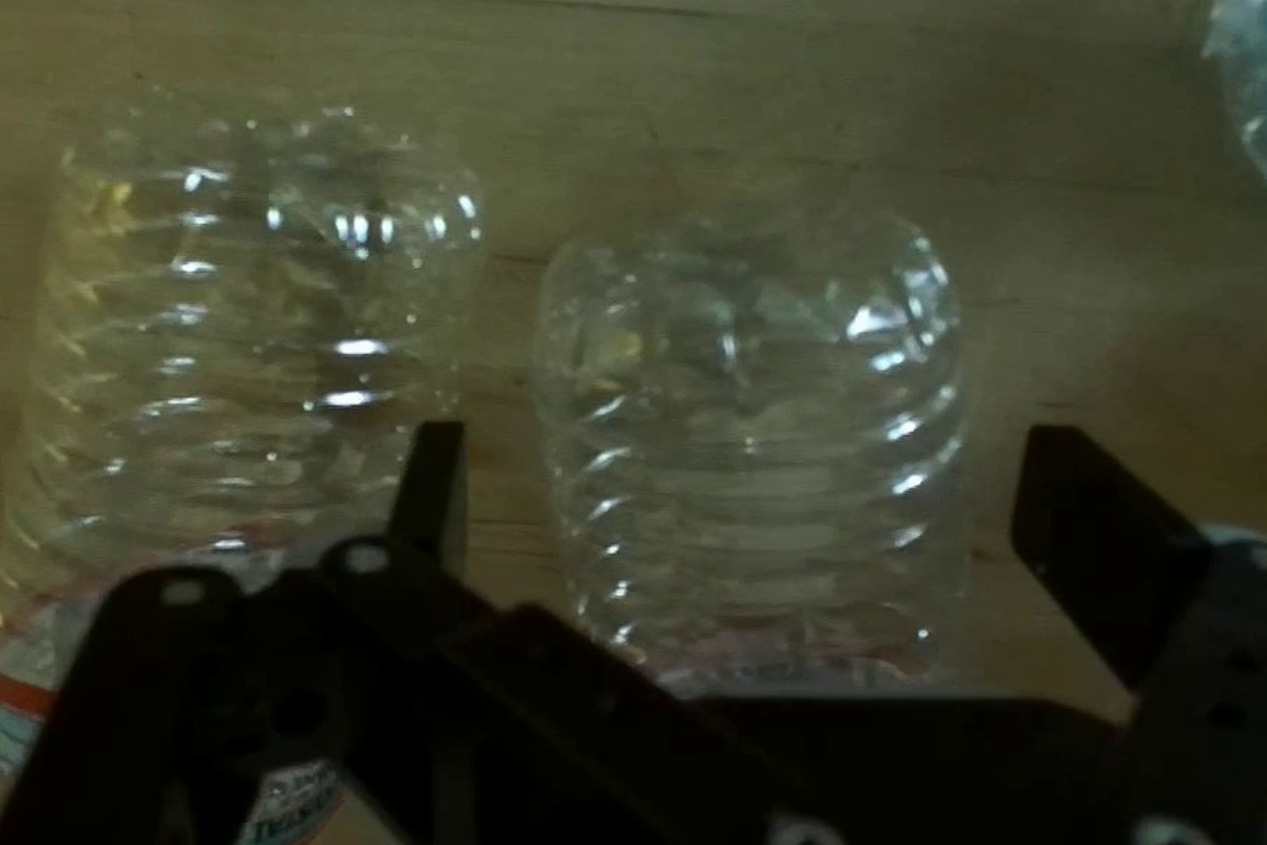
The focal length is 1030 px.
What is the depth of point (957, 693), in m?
0.098
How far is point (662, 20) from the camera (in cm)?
17.4
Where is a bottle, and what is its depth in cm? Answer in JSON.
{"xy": [751, 409], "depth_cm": 20.0}
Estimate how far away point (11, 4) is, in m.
0.186
